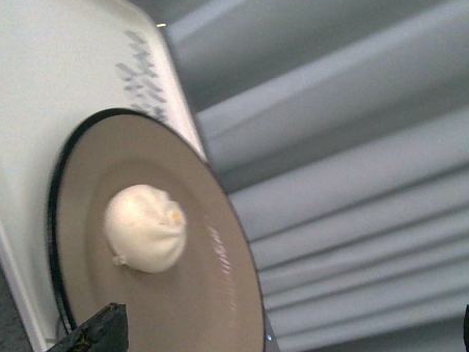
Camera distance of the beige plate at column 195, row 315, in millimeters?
The depth is 319 mm.

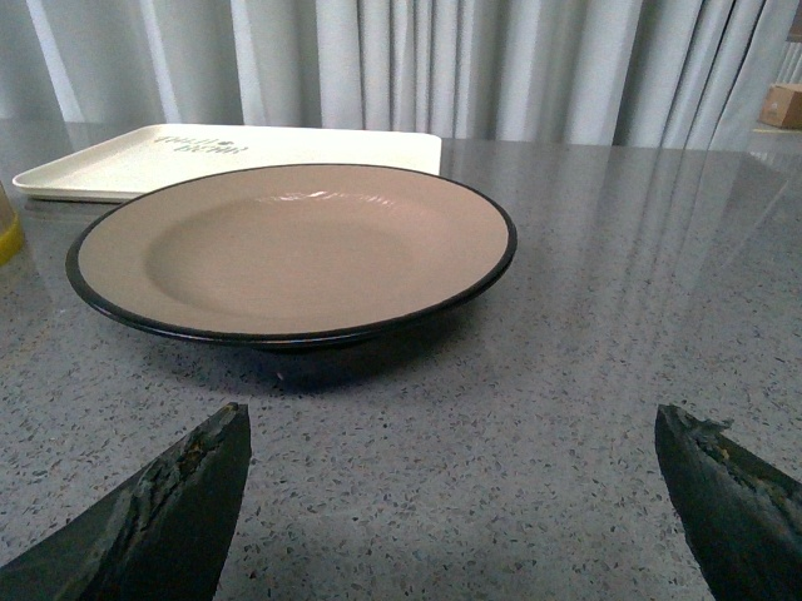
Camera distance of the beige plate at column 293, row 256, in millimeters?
The depth is 299 mm.

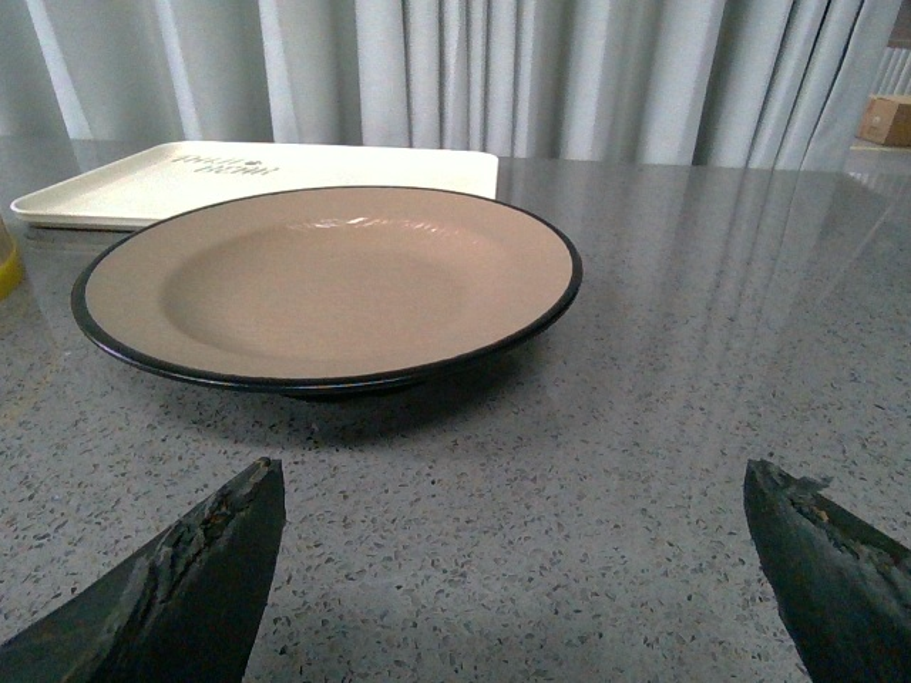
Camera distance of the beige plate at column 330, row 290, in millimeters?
The depth is 300 mm.

